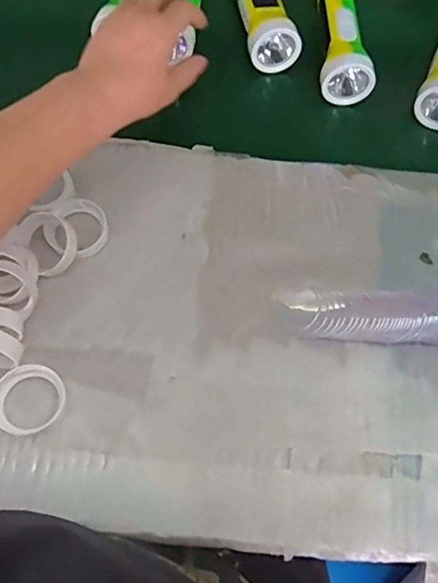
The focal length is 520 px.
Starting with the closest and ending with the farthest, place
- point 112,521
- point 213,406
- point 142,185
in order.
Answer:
point 112,521 < point 213,406 < point 142,185

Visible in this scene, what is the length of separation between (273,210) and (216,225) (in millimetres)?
53

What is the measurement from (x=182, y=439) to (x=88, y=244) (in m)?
0.182

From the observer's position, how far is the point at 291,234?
0.453 meters

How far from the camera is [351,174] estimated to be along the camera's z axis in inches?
19.09

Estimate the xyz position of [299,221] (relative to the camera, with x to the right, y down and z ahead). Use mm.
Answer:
(72, -62, 456)

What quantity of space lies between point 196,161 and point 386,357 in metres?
0.248

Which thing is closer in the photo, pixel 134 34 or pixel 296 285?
pixel 134 34

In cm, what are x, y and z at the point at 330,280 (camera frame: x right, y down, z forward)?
(9.5, -0.9, 43.9)

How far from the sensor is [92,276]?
44.5 centimetres

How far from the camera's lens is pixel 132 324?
43.0cm

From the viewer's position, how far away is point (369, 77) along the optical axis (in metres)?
0.491

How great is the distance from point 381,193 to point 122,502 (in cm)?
34.1

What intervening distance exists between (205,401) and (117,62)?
0.267m

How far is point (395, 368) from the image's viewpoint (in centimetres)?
42.5

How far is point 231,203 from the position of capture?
0.468 metres

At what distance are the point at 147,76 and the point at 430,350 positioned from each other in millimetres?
317

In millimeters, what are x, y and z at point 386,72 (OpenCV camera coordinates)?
(243, -318, 743)

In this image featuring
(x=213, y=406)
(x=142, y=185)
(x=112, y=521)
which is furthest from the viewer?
(x=142, y=185)

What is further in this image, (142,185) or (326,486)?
(142,185)

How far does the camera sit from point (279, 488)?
0.386 meters

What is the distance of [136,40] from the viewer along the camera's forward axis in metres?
0.394
